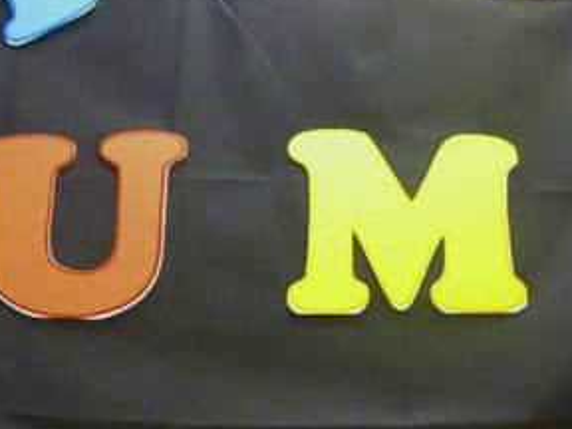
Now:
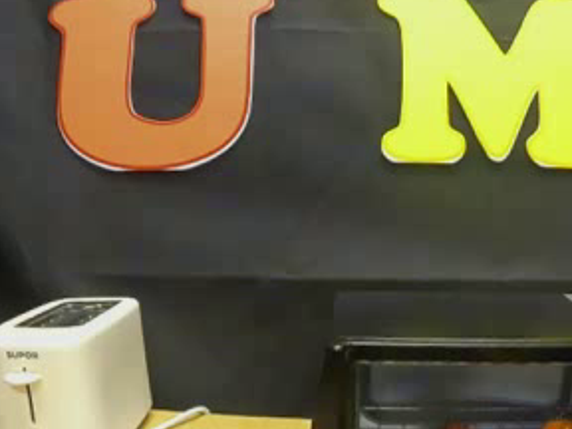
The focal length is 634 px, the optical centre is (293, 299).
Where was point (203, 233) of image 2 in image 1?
[117, 380]
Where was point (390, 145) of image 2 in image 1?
[295, 298]
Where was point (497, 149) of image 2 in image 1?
[401, 298]
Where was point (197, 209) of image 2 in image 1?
[111, 356]
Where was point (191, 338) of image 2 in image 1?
out of view
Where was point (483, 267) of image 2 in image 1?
[386, 409]
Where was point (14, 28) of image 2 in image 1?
out of view
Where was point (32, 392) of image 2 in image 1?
out of view
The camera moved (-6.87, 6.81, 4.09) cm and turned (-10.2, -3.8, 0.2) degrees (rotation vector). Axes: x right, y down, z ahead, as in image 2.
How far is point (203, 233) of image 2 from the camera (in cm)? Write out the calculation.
Same point in image 1: (117, 380)
Lens distortion: too large to triangulate
Depth by eye: about 83.4 cm
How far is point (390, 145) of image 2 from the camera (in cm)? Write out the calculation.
Same point in image 1: (295, 298)
Lens distortion: too large to triangulate
Depth by eye: about 81.4 cm
